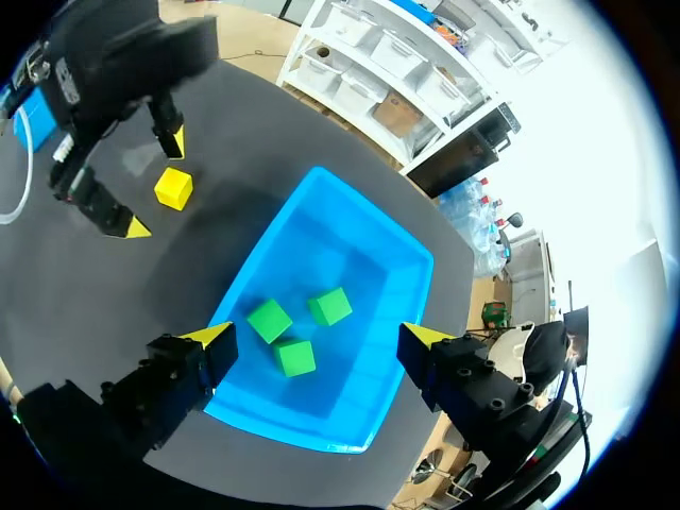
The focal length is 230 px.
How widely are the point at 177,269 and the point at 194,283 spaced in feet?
0.07

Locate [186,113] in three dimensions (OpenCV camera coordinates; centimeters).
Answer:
(-19.9, -19.3, 23.1)

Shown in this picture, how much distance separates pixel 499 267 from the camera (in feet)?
3.71

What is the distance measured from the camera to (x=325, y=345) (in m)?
0.23

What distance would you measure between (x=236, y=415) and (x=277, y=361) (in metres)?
0.07

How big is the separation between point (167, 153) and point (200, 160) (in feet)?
0.17

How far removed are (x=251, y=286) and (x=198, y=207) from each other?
0.10 m

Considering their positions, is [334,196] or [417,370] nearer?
[417,370]

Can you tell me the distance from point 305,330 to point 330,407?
9.5 cm

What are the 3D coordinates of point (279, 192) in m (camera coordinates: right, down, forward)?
(-0.056, -0.067, 0.260)

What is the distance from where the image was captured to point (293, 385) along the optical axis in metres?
0.20

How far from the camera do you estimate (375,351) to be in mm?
217

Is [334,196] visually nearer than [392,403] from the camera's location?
Yes

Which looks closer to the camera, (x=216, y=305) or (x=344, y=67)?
(x=216, y=305)

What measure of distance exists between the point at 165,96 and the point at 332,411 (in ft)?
1.16

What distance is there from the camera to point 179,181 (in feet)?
0.59

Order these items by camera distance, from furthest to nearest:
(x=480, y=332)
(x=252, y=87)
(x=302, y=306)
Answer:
(x=480, y=332) > (x=252, y=87) > (x=302, y=306)

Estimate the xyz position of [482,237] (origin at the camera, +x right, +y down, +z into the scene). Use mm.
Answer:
(953, -66, 1132)

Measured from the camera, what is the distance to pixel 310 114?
325 mm

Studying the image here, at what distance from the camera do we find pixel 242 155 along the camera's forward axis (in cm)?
25.2

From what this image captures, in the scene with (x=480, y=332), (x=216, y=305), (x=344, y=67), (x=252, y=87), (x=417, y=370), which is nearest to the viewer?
(x=417, y=370)

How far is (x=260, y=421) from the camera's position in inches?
4.83

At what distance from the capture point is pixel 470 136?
103.7 centimetres
